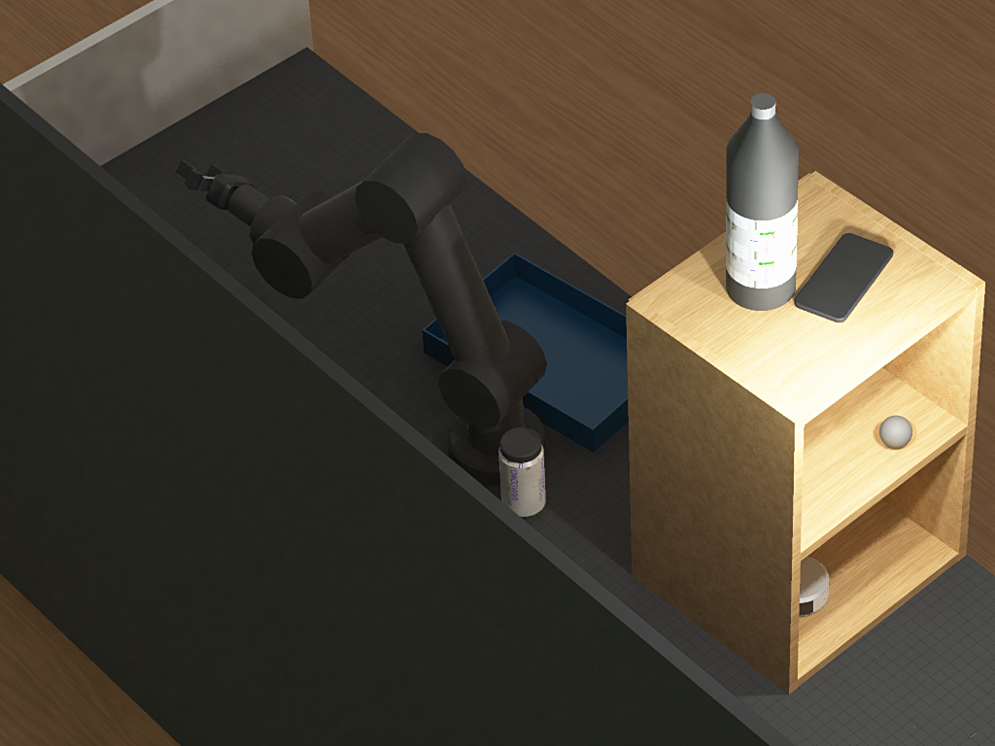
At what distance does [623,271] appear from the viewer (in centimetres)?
657.7

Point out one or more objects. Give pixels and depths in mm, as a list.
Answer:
- ball (896, 431): 5019 mm
- jar (522, 471): 5274 mm

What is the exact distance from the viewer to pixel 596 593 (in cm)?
452.9

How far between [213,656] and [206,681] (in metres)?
0.086

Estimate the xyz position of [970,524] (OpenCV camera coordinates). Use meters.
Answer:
(0.744, 0.238, 6.148)

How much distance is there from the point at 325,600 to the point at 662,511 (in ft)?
1.513

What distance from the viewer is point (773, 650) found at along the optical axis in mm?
5080

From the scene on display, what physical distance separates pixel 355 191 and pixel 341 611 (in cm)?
56.0

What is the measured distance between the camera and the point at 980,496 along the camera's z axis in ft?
20.300

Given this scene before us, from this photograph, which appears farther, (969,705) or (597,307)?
(597,307)

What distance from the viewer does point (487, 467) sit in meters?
5.369

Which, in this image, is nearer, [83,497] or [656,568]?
[656,568]

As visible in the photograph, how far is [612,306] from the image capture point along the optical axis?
562.9 cm

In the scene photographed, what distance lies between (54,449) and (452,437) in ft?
2.101

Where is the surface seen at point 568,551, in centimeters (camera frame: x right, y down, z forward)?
(9.7, 24.2, 530.2)

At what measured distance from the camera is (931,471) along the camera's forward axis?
5196mm

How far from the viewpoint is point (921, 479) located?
5.224m

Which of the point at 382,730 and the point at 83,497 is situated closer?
the point at 382,730
